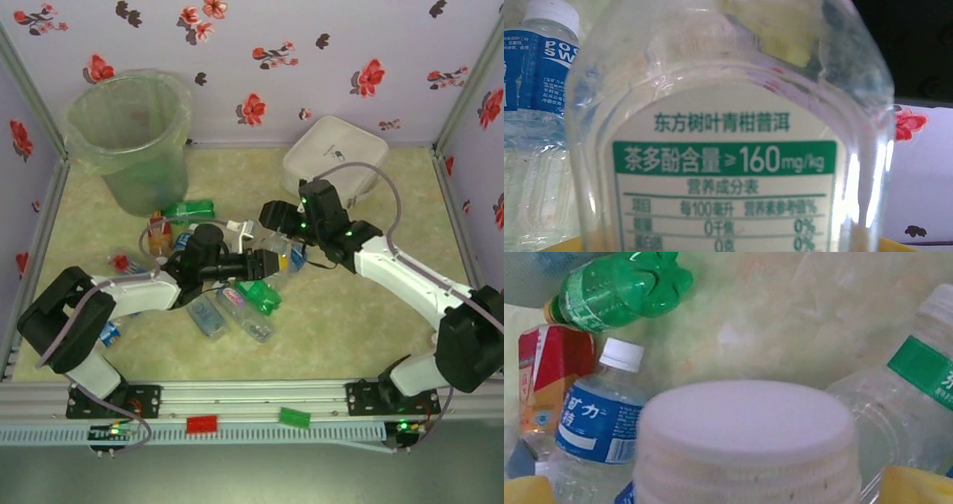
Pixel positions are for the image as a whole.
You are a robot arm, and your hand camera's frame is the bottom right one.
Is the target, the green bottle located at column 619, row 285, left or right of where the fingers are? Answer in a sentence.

With the gripper as reference, the green bottle located at column 619, row 285 sits to the left.

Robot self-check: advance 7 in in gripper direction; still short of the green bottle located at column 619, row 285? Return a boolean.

true

